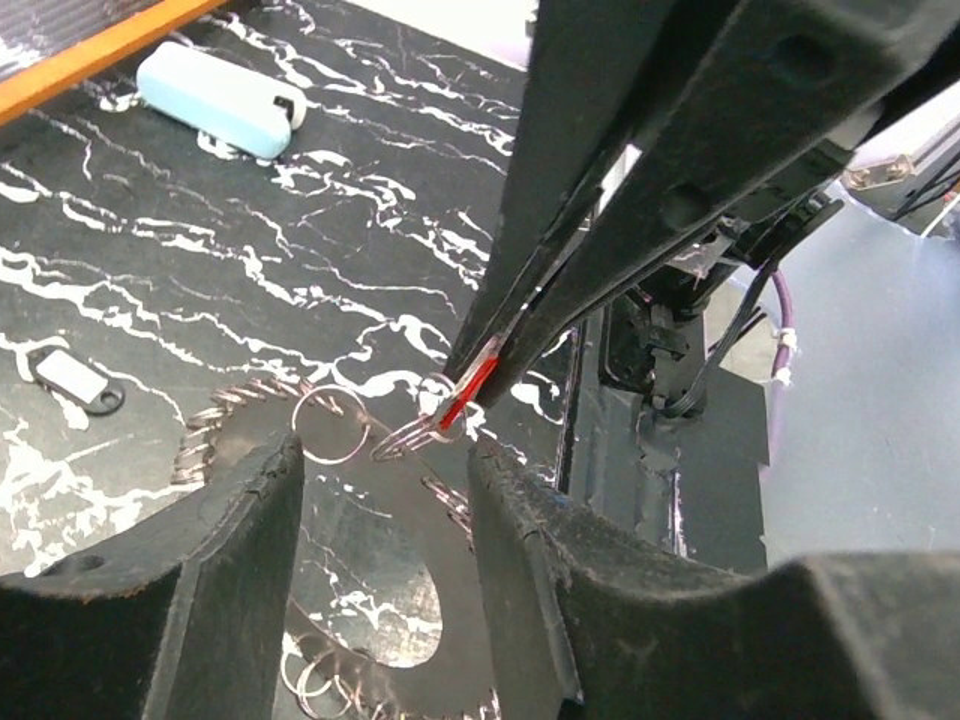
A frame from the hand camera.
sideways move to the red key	2.0 centimeters right
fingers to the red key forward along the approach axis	1.0 centimeters
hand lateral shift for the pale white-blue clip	10.9 centimeters left
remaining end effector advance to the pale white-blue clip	31.4 centimeters
